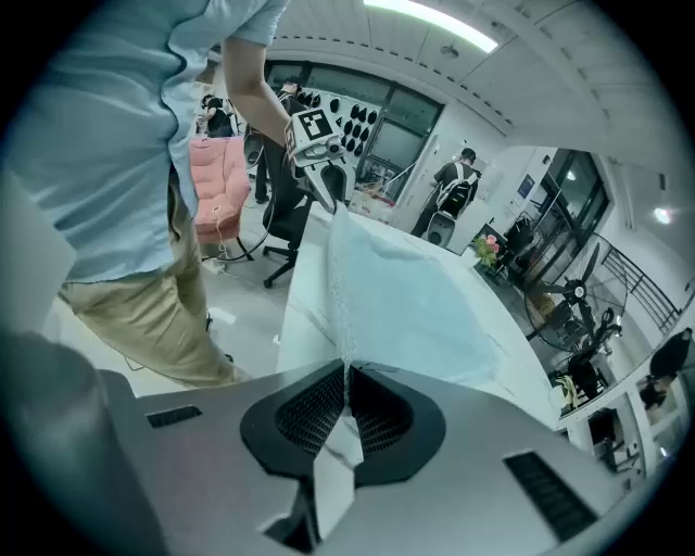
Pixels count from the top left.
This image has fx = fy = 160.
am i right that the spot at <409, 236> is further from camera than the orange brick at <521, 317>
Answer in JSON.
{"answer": null}
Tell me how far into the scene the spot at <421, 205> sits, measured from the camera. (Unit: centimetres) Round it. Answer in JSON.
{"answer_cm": 239}
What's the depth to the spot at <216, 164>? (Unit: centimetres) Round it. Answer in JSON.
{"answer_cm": 90}
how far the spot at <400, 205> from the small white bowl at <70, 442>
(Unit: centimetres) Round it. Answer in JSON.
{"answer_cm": null}
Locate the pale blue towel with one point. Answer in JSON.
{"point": [418, 305]}
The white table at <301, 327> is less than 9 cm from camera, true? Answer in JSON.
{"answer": false}
